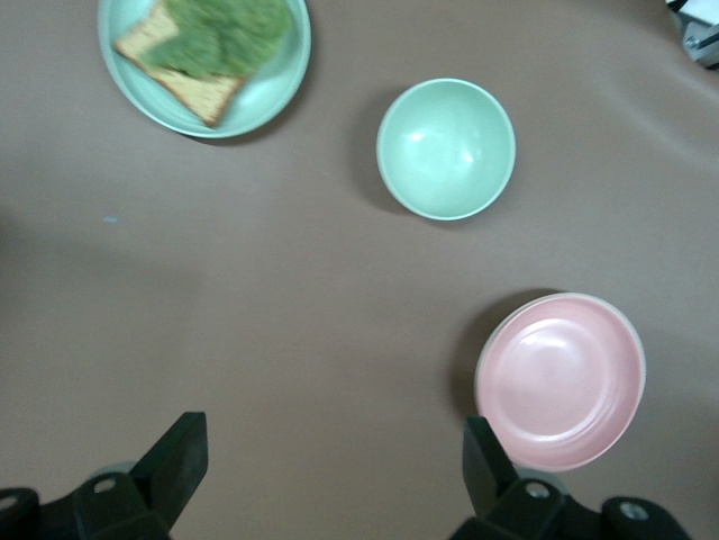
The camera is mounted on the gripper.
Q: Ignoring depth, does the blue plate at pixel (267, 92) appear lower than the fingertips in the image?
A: No.
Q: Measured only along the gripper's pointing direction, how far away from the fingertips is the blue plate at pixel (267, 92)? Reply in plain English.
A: Roughly 11.9 inches.
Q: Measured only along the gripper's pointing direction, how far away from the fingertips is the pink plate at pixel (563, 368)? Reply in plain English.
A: Roughly 13.1 inches.
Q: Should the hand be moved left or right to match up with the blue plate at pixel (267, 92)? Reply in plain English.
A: Looks like left.
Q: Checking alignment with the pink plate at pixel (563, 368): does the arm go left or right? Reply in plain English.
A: I'm going with right.
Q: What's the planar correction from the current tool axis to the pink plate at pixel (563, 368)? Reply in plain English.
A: The gripper should go 9.5 inches right and 3.0 inches down.
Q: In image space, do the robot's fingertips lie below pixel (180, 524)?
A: No.
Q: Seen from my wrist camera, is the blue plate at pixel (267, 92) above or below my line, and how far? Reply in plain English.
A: Around 8.8 inches up, I think.
